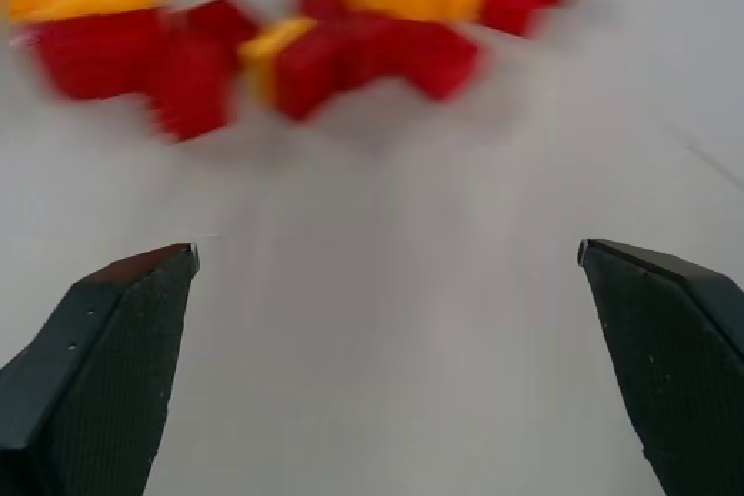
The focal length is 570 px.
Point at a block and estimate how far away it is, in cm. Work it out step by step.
Position in the image: (93, 57)
Edge pixels: (42, 64), (157, 48)
Apparent size = sqrt((157 - 42)^2 + (64 - 48)^2) = 116 px
Real size ≈ 4.6 cm
Depth = focal length * real size / apparent size = 570 * 4.6 / 116 = 22.6 cm
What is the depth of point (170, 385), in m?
0.089
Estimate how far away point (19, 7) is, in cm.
24.7
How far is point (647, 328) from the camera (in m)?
0.081
